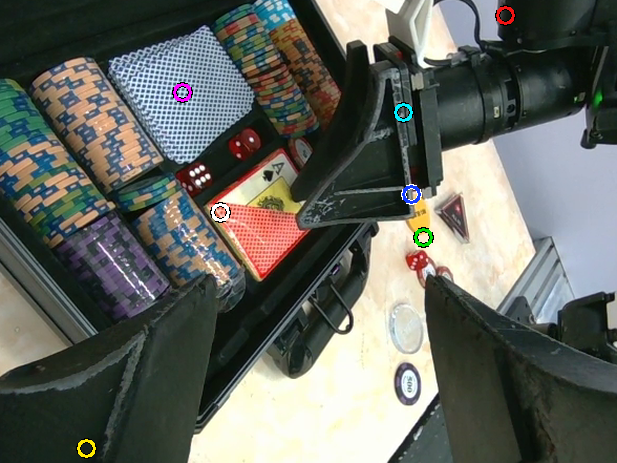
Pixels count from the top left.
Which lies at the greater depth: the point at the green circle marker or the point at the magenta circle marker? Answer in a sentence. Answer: Checking the point at the green circle marker against the point at the magenta circle marker, the farther from the camera turns out to be the point at the green circle marker.
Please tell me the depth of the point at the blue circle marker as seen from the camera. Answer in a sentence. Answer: From the viewpoint of this photo, the point at the blue circle marker is 289 mm away.
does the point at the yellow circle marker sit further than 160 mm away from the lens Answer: No
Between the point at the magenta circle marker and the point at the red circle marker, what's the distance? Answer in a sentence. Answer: Going straight from the point at the magenta circle marker to the point at the red circle marker covers 209 mm.
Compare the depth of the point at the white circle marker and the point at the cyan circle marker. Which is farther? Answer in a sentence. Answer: Between the point at the white circle marker and the point at the cyan circle marker, the object deeper in the scene is the point at the white circle marker.
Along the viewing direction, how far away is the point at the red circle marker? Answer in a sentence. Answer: The range from the camera to the point at the red circle marker is 262 mm.
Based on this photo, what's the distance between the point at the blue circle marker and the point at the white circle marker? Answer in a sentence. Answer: The point at the blue circle marker and the point at the white circle marker are 127 mm apart.
